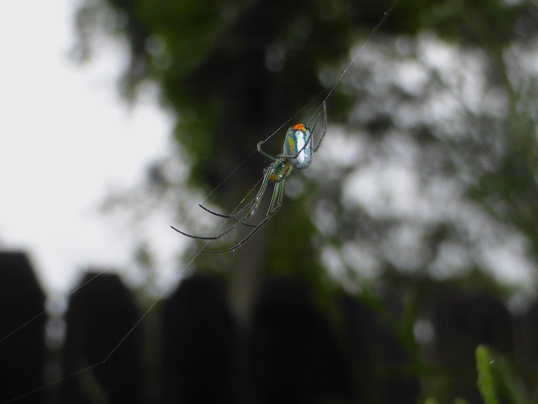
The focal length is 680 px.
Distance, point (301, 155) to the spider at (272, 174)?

0.006 metres.

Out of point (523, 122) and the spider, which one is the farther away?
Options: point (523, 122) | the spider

point (523, 122)

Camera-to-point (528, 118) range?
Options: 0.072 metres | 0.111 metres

0.111 metres

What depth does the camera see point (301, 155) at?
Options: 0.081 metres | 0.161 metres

0.081 metres

